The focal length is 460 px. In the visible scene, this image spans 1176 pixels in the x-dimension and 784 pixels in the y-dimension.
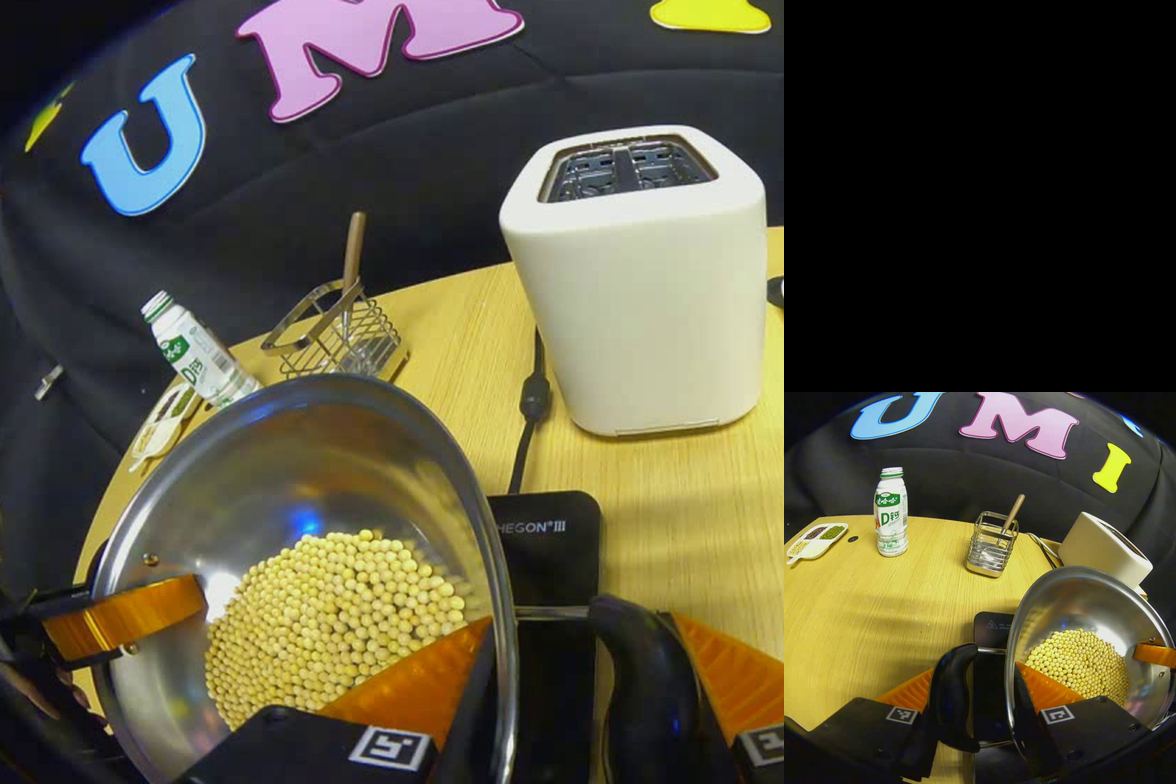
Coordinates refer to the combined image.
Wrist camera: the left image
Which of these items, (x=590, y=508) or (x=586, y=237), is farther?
(x=590, y=508)

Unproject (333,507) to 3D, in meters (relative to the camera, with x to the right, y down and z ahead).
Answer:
(-0.036, 0.069, 0.242)

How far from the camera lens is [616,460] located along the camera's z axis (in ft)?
0.761

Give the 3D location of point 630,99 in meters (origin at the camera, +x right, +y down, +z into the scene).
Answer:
(0.242, -0.440, 0.405)

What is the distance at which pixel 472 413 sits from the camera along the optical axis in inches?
13.31

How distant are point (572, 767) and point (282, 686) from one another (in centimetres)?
14.4

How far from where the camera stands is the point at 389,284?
2.419 ft

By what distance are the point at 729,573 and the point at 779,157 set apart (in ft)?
2.056

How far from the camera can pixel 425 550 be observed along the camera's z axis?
197 millimetres

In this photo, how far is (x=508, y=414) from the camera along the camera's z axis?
0.316m

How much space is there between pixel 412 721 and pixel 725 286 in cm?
20.2

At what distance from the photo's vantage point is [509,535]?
0.611 ft

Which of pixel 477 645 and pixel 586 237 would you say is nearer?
pixel 477 645

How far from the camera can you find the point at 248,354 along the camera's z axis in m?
0.711

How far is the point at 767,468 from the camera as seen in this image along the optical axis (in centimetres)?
17.0

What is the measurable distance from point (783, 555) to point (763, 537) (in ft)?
0.048

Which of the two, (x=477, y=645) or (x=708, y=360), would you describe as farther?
(x=708, y=360)
